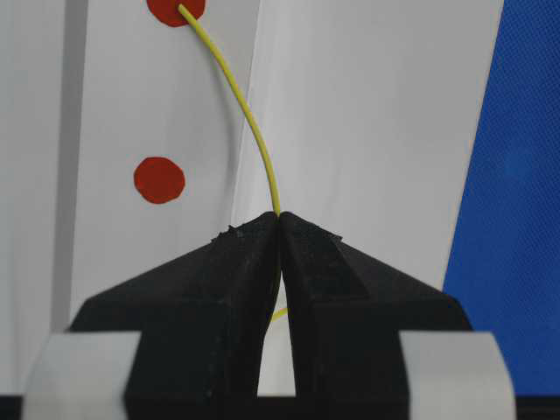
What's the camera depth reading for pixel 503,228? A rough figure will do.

22 centimetres

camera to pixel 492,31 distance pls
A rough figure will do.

20 centimetres

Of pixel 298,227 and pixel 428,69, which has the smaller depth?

Pixel 298,227

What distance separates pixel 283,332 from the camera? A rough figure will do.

22 centimetres

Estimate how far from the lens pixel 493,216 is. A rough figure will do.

22 centimetres

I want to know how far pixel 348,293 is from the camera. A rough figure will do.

8 centimetres

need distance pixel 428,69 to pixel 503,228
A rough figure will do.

7 centimetres

